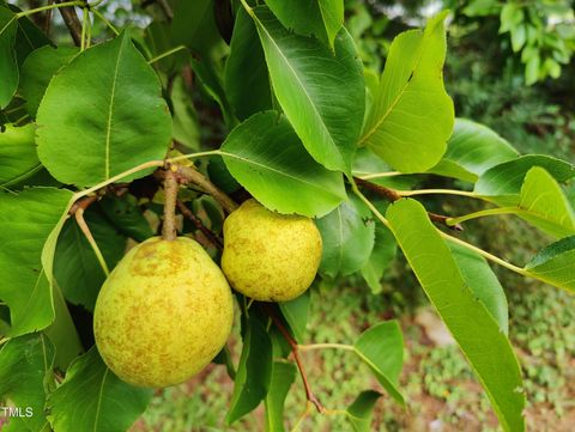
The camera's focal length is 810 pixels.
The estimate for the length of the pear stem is 3.5 cm.
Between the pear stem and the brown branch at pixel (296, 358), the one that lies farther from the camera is the brown branch.
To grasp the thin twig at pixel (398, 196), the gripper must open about 0.4 cm.
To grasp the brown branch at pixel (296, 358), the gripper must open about 0.3 cm.
